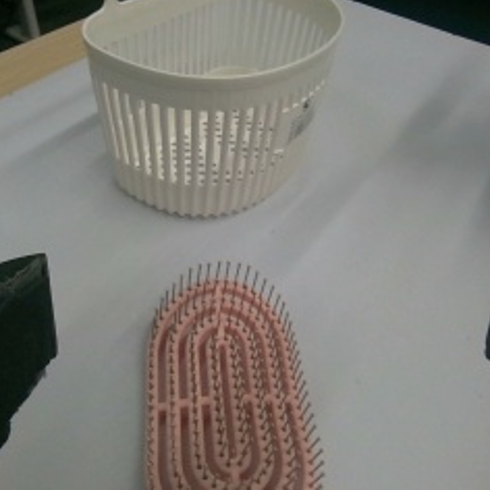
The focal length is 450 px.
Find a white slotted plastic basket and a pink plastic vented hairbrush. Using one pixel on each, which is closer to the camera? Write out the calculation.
White slotted plastic basket: pixel (210, 59), depth ≈ 34.5 cm
Pink plastic vented hairbrush: pixel (231, 426), depth ≈ 19.1 cm
Comparison: 19.1 < 34.5
Answer: pink plastic vented hairbrush
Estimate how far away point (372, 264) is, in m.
0.28
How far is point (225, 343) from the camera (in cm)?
21.6
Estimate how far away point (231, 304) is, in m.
0.23
